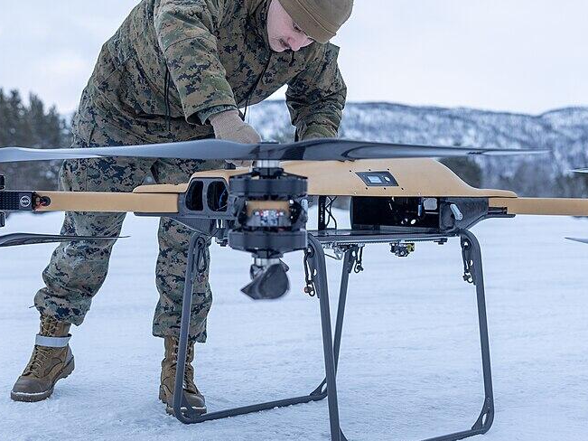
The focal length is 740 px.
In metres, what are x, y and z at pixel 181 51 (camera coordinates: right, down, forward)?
(-0.35, -0.52, 2.30)

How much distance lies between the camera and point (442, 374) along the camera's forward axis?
138 inches

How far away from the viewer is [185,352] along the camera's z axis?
258 cm

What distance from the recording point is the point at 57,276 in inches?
119

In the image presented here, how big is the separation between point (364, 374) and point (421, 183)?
129cm

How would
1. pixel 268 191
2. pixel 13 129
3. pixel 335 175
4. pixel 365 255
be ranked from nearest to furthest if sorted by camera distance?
pixel 268 191 → pixel 335 175 → pixel 365 255 → pixel 13 129

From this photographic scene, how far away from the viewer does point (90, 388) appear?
308cm

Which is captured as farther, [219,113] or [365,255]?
[365,255]

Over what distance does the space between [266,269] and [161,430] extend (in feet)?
2.98

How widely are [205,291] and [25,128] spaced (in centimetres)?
4947

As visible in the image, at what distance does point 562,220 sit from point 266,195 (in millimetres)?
24163

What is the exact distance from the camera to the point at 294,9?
8.23ft

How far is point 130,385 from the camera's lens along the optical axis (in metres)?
3.15

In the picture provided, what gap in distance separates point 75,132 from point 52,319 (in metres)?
0.81

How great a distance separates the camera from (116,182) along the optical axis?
3051mm

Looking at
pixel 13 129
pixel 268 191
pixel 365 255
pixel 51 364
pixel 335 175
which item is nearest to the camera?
pixel 268 191

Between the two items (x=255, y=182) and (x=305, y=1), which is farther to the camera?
(x=305, y=1)

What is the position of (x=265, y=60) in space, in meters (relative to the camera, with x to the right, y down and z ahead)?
(-0.11, -0.61, 2.89)

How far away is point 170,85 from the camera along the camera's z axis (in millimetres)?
2810

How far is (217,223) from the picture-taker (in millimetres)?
2252

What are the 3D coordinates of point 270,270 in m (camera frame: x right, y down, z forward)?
(-0.06, 0.13, 1.92)

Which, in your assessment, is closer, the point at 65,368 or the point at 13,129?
the point at 65,368

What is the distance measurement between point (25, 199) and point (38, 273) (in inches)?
227
